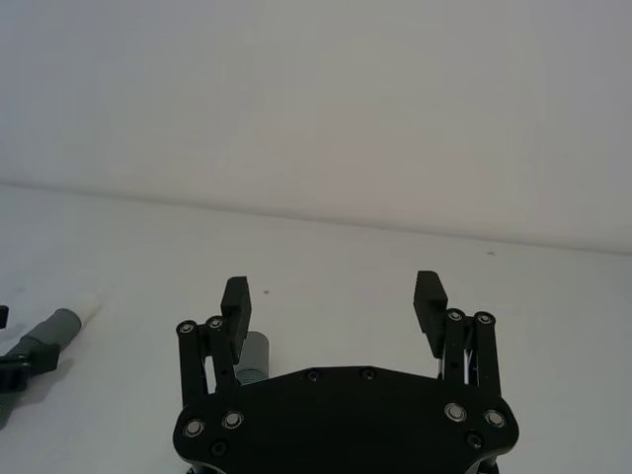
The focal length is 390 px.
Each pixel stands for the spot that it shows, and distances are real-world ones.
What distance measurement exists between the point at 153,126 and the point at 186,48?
11.7 centimetres

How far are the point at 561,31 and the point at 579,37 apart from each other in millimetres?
20

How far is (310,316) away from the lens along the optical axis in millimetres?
391

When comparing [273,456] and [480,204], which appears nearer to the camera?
[273,456]

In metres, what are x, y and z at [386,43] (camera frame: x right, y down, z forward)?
(0.076, -0.213, 0.426)

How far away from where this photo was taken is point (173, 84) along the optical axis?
0.485 meters

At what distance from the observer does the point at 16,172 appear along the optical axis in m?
0.591

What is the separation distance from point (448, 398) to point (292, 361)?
9.89 inches

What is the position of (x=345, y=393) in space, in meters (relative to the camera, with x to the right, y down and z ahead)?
(0.008, 0.044, 0.109)

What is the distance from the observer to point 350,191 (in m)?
0.530

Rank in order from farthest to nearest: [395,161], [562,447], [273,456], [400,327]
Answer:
[395,161], [400,327], [562,447], [273,456]

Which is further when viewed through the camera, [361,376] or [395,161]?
[395,161]

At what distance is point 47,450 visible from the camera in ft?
0.899

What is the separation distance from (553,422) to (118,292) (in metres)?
0.422

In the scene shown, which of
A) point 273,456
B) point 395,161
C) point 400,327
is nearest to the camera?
point 273,456

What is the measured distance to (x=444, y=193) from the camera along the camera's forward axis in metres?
0.513

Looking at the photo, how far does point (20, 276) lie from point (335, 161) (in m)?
0.388

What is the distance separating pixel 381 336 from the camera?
374 mm

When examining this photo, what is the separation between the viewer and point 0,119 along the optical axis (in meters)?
0.545

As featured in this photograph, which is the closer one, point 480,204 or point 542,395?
point 542,395

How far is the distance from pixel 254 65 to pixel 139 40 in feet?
0.469

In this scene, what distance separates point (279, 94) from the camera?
0.472 m

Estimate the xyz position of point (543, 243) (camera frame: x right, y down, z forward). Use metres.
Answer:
(0.310, 0.009, 0.530)
